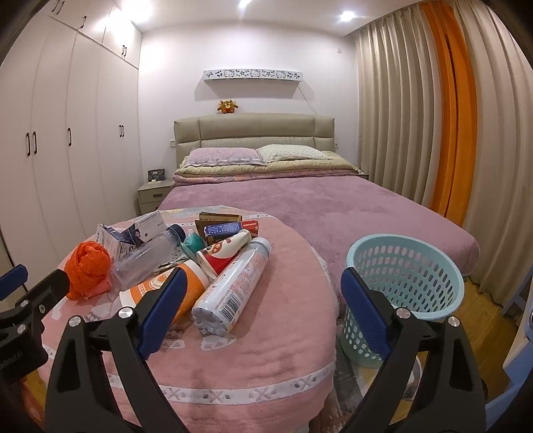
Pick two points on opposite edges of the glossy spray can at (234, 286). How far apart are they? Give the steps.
Real span ≈ 4.6 cm
Edge pixels: (217, 277), (251, 295)
Apparent span = √((251 - 217)² + (295 - 277)²) = 38 px
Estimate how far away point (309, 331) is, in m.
0.21
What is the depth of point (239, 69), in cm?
188.3
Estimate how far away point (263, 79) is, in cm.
205.1
